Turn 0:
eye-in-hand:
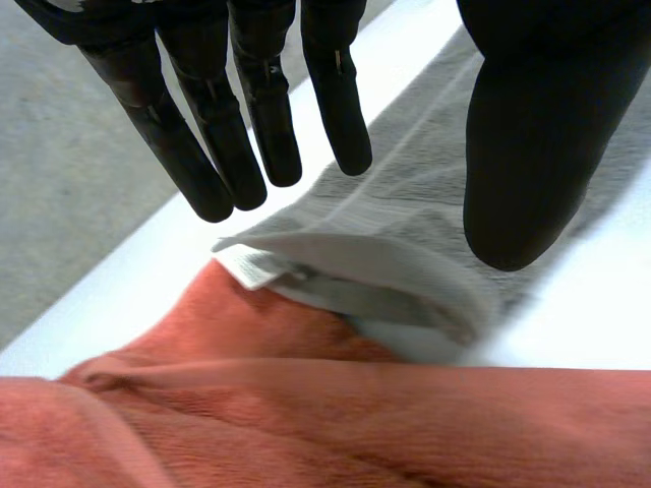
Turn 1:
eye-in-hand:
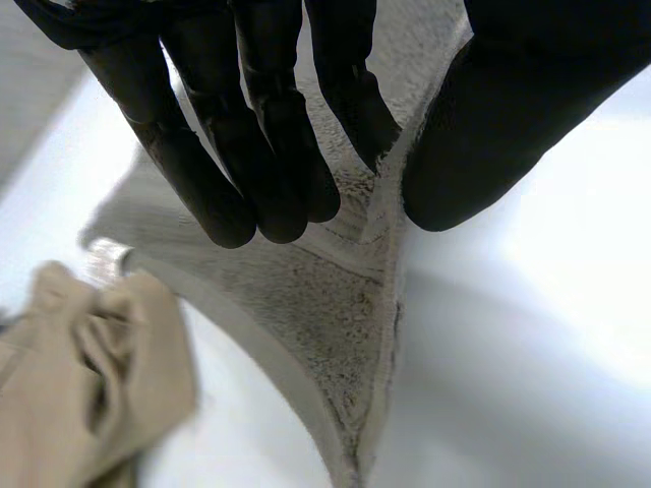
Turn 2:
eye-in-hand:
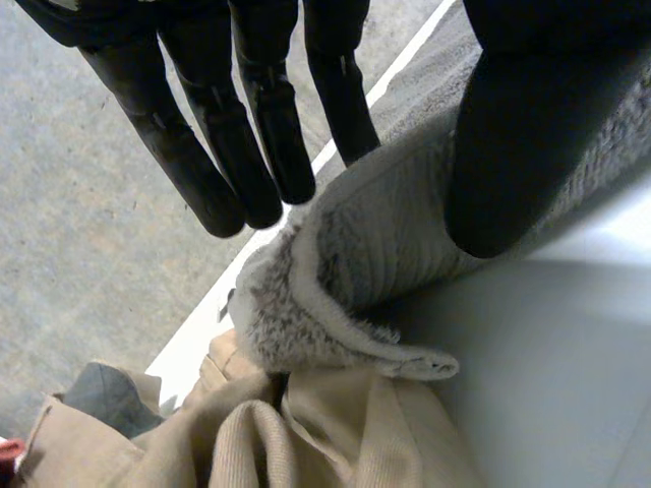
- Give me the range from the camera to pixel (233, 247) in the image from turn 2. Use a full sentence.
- The distance from the camera to pixel (233, 247) in the image from turn 2 comes out to 59.1 centimeters.
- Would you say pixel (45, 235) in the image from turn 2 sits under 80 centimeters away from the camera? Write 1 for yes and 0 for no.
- 1
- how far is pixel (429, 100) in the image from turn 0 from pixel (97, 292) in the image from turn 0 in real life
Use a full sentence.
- Pixel (97, 292) in the image from turn 0 and pixel (429, 100) in the image from turn 0 are 46.2 centimeters apart.
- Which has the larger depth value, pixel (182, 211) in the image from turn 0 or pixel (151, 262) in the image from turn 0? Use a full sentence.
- Comparing pixel (182, 211) in the image from turn 0 with pixel (151, 262) in the image from turn 0, the object at greater depth is pixel (182, 211) in the image from turn 0.
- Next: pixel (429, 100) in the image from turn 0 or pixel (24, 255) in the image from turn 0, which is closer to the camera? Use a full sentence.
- Pixel (429, 100) in the image from turn 0 and pixel (24, 255) in the image from turn 0 differ in depth, and the closer of them is pixel (429, 100) in the image from turn 0.
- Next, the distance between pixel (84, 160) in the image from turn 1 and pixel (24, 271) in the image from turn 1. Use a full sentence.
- The Euclidean distance from pixel (84, 160) in the image from turn 1 to pixel (24, 271) in the image from turn 1 measures 15.7 centimeters.
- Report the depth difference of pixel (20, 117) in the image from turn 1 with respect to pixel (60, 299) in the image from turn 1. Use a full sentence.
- Compared with pixel (60, 299) in the image from turn 1, pixel (20, 117) in the image from turn 1 is farther from the lens by 24.4 centimeters.
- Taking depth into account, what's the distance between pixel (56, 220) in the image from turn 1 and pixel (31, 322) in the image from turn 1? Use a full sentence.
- Pixel (56, 220) in the image from turn 1 and pixel (31, 322) in the image from turn 1 sit about 17.4 centimeters from each other.
